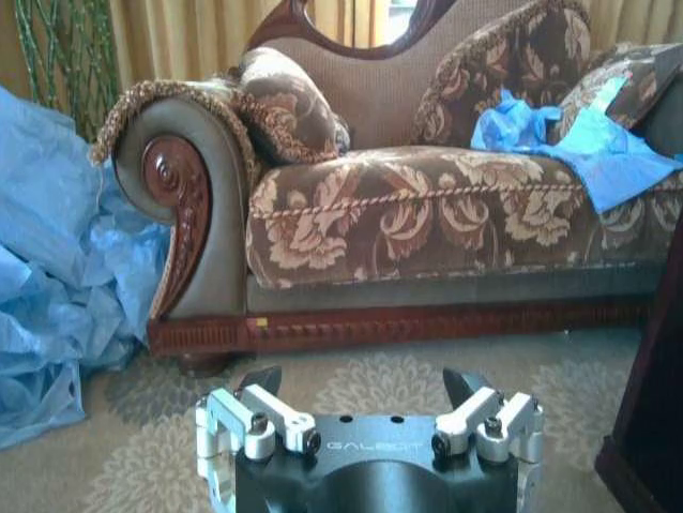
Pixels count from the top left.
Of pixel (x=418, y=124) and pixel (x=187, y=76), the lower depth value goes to pixel (x=418, y=124).
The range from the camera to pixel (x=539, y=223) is 0.910 m.
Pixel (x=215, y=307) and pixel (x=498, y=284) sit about 0.820 m from each other.
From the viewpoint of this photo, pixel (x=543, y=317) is 1.072 m away.
